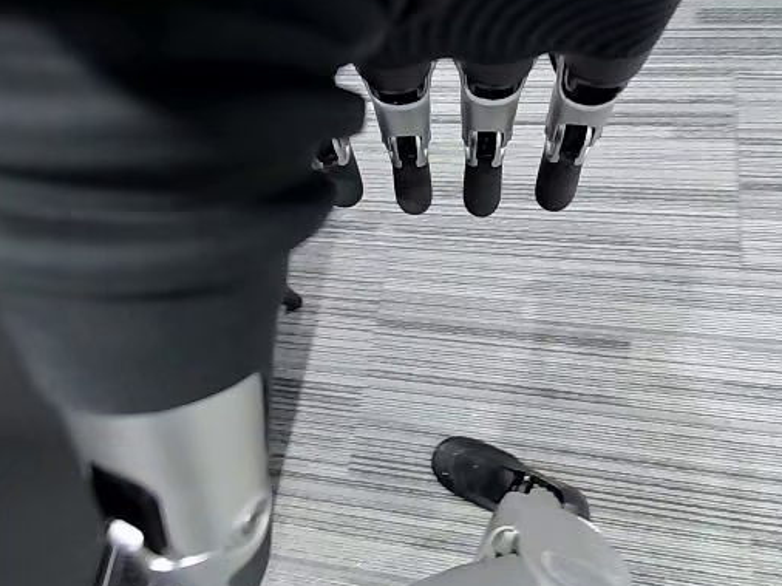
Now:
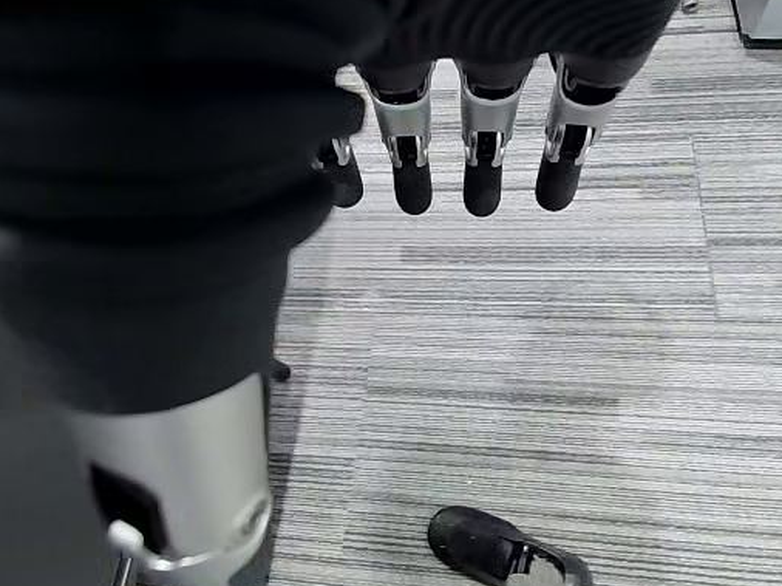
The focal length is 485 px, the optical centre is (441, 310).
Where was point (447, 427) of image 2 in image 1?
[455, 362]
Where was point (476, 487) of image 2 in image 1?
[481, 420]
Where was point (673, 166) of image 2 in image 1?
[710, 104]
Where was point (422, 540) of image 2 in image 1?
[426, 466]
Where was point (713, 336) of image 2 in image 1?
[734, 283]
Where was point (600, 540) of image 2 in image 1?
[600, 476]
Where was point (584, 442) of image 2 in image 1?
[592, 383]
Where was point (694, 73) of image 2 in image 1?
[742, 2]
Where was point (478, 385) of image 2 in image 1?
[488, 323]
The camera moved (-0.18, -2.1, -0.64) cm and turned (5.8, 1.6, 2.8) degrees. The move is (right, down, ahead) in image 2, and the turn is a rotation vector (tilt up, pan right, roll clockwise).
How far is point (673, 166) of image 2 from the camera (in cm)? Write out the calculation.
In image 1: (710, 104)
Lens distortion: small
With the camera's turn undone = (710, 104) rotated by (-5.8, -1.6, -2.8) degrees = (674, 150)
Parallax in y = 150 - 166 = -16 px
Pixels from centre = 150 - 310 = -160 px
Depth = (focal length * move down - pixels from centre * move ahead) / parallax = (485 * (-2.1) - (-160) * (-0.64)) / (-16) = (-1018.5 - 102.4) / (-16) = -1120.9 / (-16) = 70.1 cm
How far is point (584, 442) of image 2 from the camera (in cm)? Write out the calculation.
In image 1: (592, 383)
Lens distortion: small
With the camera's turn undone = (592, 383) rotated by (-5.8, -1.6, -2.8) degrees = (585, 426)
Parallax in y = 426 - 442 = -16 px
Pixels from centre = 426 - 310 = 116 px
Depth = (focal length * move down - pixels from centre * move ahead) / parallax = (485 * (-2.1) - 116 * (-0.64)) / (-16) = (-1018.5 - (-74.24)) / (-16) = -944.26 / (-16) = 59.0 cm
